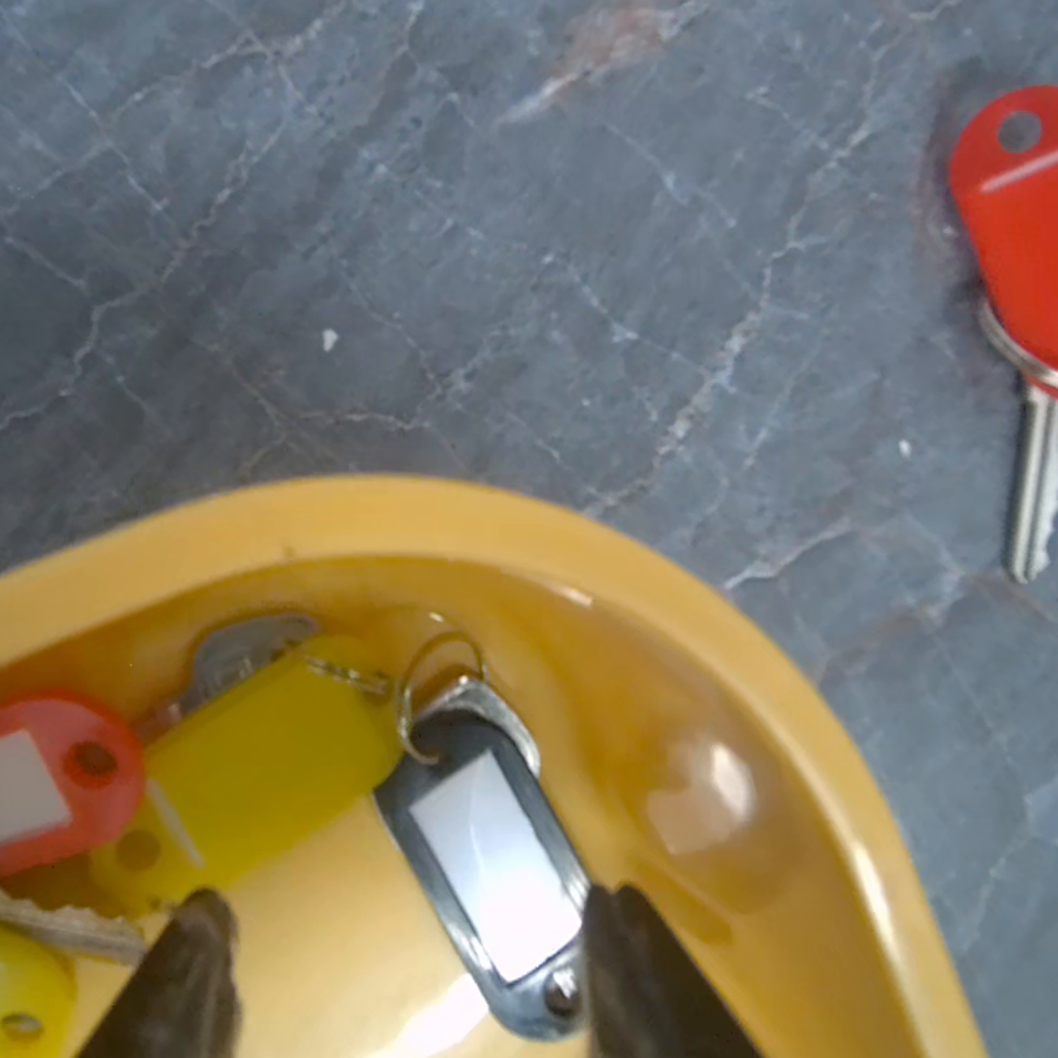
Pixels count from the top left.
To line the red-framed tag at (1046,202) up horizontally with the yellow-tagged key at (291,744) in the image, which way should it not slide, left or right?
(A) left
(B) right
B
To push the yellow-tagged key at (291,744) off the farther of the photo's left and right edges, which side of it do I poke, left or right?
(A) left
(B) right
A
If this picture were projected onto a screen, which side would the red-framed tag at (1046,202) be on for the audience in front: right or left?
(A) left
(B) right
B
